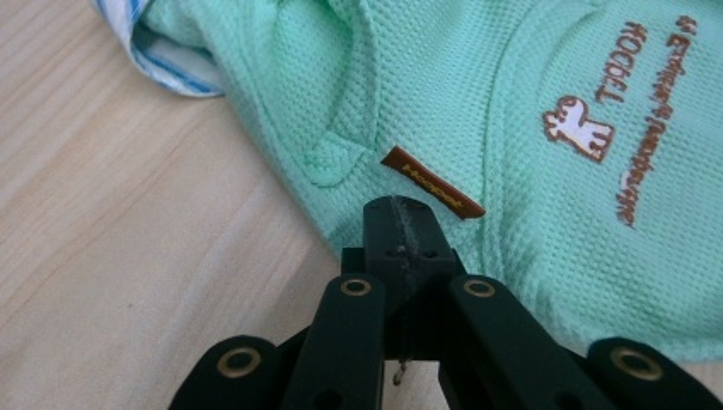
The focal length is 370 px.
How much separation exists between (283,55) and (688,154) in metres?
0.125

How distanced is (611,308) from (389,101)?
0.080 metres

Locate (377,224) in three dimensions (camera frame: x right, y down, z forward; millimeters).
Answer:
(4, 5, 88)

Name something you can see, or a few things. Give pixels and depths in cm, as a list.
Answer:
- brown printed giraffe logo (582,128): 11.3 cm
- small brown label (435,181): 9.7 cm

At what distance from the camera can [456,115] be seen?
0.355 ft

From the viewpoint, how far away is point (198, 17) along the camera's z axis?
9.7cm

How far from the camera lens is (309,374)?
0.168 ft

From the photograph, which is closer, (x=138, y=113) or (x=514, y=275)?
(x=514, y=275)

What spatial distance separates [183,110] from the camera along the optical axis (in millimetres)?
126

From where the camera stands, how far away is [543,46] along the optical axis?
122 millimetres

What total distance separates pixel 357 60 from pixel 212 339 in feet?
0.290

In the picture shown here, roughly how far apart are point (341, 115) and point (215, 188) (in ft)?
0.158

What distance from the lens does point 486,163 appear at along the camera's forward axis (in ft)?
0.337

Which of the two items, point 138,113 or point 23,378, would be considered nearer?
point 23,378

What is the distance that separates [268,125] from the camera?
9.8 centimetres

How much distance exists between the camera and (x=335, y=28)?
112mm

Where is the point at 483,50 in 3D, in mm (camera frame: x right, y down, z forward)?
(39, -50, 119)
